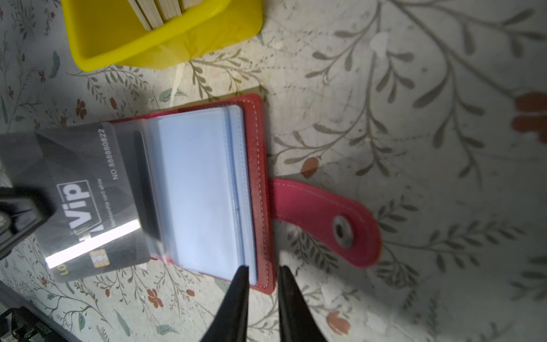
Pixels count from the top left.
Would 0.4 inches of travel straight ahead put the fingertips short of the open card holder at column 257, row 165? Yes
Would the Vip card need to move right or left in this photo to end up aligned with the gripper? right
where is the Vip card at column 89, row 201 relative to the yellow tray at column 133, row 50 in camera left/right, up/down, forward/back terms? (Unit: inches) left: 1.8, down: 2.4 and forward: 1.2
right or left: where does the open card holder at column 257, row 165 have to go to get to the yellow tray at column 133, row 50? left
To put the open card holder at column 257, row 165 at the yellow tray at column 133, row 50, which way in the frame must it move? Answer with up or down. up
